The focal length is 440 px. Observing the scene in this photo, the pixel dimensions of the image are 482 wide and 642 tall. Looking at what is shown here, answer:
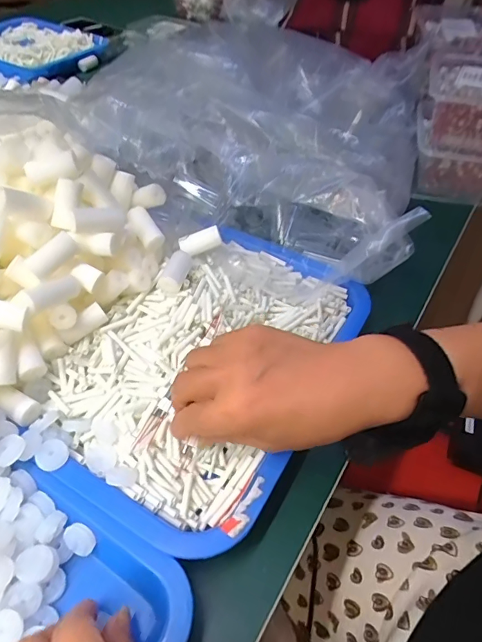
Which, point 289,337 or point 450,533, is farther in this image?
point 450,533

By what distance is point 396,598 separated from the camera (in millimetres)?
422

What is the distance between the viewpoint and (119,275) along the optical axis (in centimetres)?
38.0

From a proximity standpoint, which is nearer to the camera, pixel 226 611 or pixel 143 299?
pixel 226 611

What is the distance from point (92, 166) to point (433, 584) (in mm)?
491

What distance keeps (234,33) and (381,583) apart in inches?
27.32

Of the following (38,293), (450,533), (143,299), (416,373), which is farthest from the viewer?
(450,533)

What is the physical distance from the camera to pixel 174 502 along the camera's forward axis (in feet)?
0.991

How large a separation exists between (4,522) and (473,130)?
2.074 ft

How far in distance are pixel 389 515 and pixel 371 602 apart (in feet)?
0.289

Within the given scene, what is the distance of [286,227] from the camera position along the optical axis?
0.494m

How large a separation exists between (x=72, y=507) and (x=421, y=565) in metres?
0.340

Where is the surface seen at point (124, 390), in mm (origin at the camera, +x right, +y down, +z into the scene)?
(-92, 55, 348)

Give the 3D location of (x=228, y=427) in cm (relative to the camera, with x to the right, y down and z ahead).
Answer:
(-0.8, 6.5, 26.9)

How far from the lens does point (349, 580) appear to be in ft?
1.510

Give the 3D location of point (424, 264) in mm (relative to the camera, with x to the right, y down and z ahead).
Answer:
(273, -85, 658)

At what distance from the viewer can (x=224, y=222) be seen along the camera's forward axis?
49.4 cm

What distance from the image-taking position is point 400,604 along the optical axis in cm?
41.4

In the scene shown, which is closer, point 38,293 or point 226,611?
point 226,611

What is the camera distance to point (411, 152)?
0.599 m

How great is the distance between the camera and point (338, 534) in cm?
49.1

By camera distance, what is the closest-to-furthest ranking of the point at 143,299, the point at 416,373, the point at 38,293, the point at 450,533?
the point at 416,373 < the point at 38,293 < the point at 143,299 < the point at 450,533
